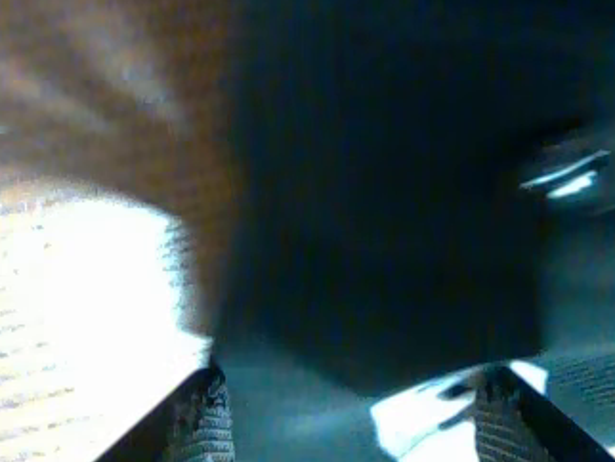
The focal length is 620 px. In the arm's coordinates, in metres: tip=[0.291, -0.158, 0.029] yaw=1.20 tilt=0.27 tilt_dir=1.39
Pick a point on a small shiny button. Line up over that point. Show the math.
Small shiny button: at (614, 161)
Going straight down, the gripper lands at: (301, 268)
Offset right in the image ~ 0.068 m
Offset up in the image ~ 0.020 m
Image right, in the arm's axes = (cos(yaw), sin(yaw)) = (cos(1.20), sin(1.20)) = (0.362, 0.932)
Image up, in the arm's axes = (-sin(yaw), cos(yaw)) = (-0.932, 0.362)
Move = offset right * image right + offset up * image up = 0.068 * (0.362, 0.932) + 0.020 * (-0.932, 0.362) = (0.006, 0.071) m
Goal = tip + move = (0.291, -0.158) + (0.006, 0.071) = (0.297, -0.087) m
Length of the move = sqrt(0.006**2 + 0.071**2) = 0.071 m
Already lined up (within 0.02 m)? 0.071 >= 0.02, so no
